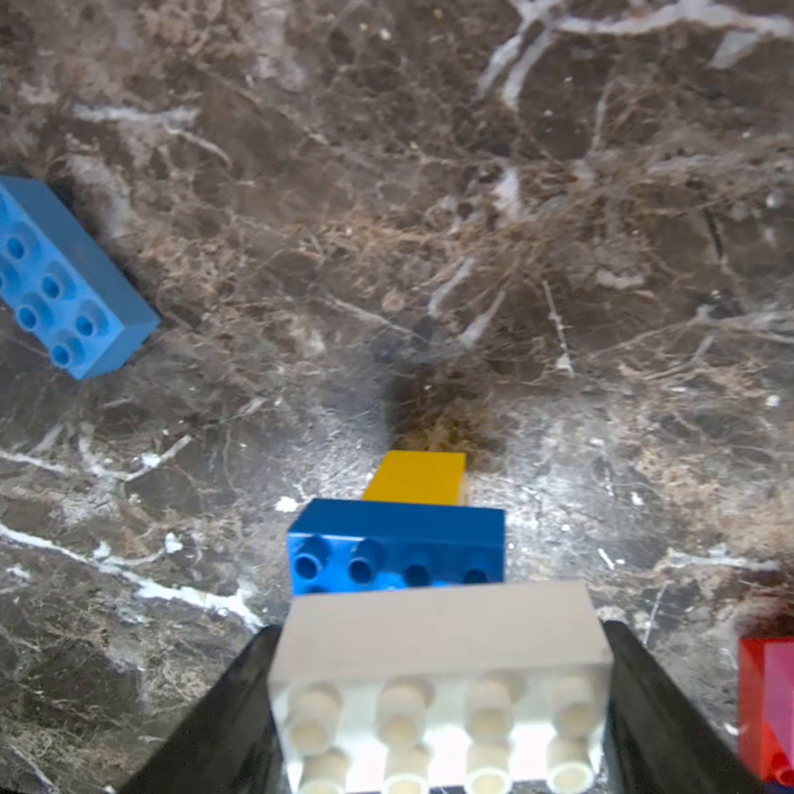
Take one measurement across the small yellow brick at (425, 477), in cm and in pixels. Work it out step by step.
Real size ~ 3.2 cm
Edges: (374, 476), (465, 479)
Size in pixels = sqrt((465 - 374)**2 + (479 - 476)**2) = 91 px
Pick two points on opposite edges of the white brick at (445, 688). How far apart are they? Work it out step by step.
Real size ~ 6.1 cm
Edges: (270, 688), (607, 688)
Size in pixels = 607 - 270 = 337 px
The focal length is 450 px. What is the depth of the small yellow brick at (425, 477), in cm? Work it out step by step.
Distance from the camera = focal length * real size / size in pixels = 450 * 3.2 / 91 = 15.8 cm
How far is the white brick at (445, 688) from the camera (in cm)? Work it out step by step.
Distance from the camera = focal length * real size / size in pixels = 450 * 6.1 / 337 = 8.1 cm
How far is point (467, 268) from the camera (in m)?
0.159
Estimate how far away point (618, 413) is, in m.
0.166
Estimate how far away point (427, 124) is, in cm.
14.8
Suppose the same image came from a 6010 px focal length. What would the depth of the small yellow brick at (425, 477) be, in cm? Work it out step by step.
Distance from the camera = focal length * real size / size in pixels = 6010 * 3.2 / 91 = 211.3 cm
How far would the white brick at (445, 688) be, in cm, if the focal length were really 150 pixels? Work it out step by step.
Distance from the camera = focal length * real size / size in pixels = 150 * 6.1 / 337 = 2.7 cm
